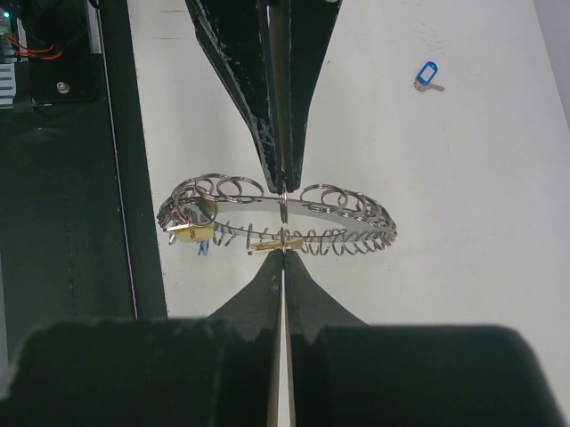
Question: What's the depth of the spot at pixel (x=39, y=262) in this frame?
(A) 38.8 centimetres
(B) 64.3 centimetres
Answer: A

Question: Camera distance of the spot at pixel (x=313, y=132)?
(A) 80.3 centimetres
(B) 18.8 centimetres
(C) 49.5 centimetres
(D) 30.5 centimetres
Answer: C

Question: Say the depth of the spot at pixel (x=305, y=109).
(A) 12.5 centimetres
(B) 20.0 centimetres
Answer: A

Question: Pick the nearer of the spot at pixel (x=118, y=64) and the spot at pixel (x=127, y=414).
(A) the spot at pixel (x=127, y=414)
(B) the spot at pixel (x=118, y=64)
Answer: A

Question: how far the spot at pixel (x=39, y=262) from the spot at pixel (x=127, y=414)
(A) 114.4 centimetres
(B) 44.8 centimetres
(C) 28.1 centimetres
(D) 71.6 centimetres
Answer: B

